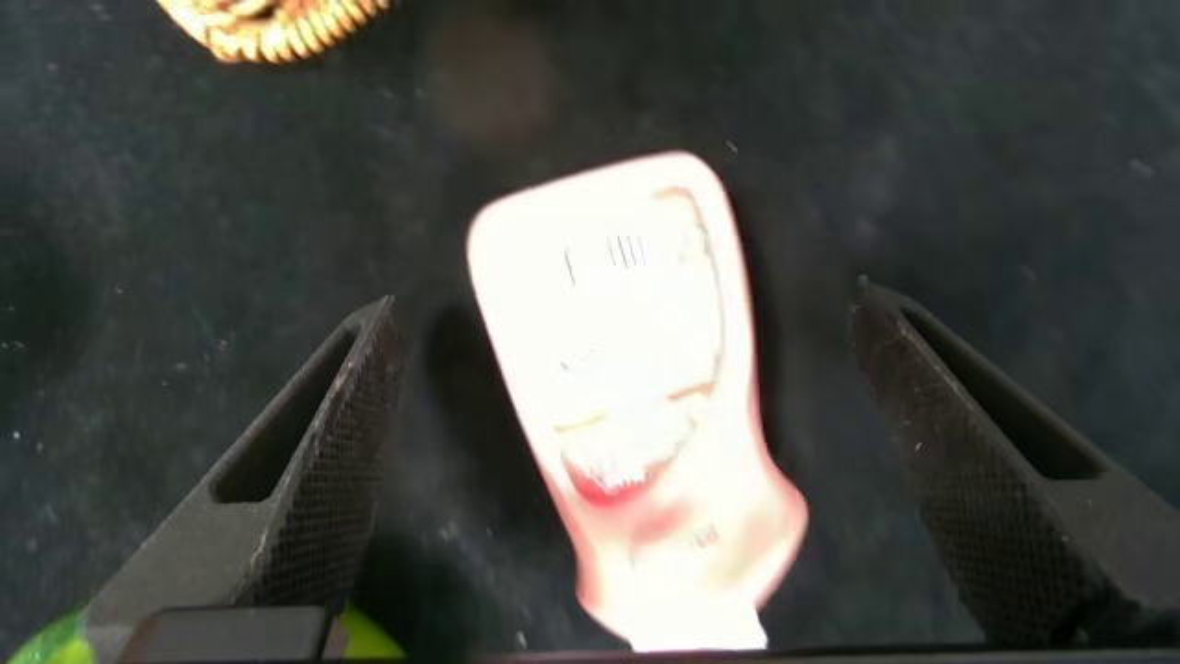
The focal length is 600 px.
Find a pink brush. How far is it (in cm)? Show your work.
Pixel: (603, 251)
Endpoints: (532, 445), (757, 388)
Apparent span = √((757 − 532)² + (445 − 388)²) = 232 px
Real span ≈ 4.7 cm
Depth = focal length × real span ÷ apparent span = 600 × 4.7 ÷ 232 = 12.2 cm
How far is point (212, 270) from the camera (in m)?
0.14
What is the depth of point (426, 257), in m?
0.14
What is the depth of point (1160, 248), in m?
0.15
